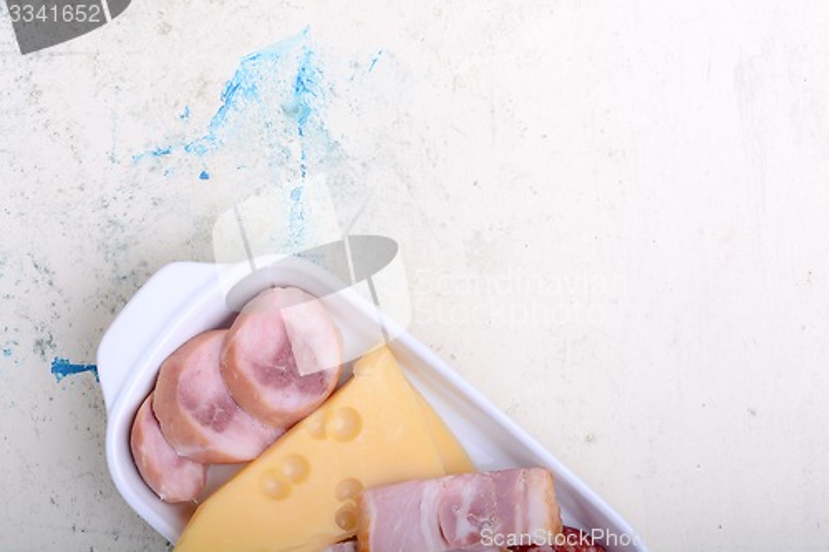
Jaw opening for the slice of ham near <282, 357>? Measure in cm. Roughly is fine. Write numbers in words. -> Five centimetres.
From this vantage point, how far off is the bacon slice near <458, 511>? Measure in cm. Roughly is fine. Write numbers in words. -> Fifty-nine centimetres.
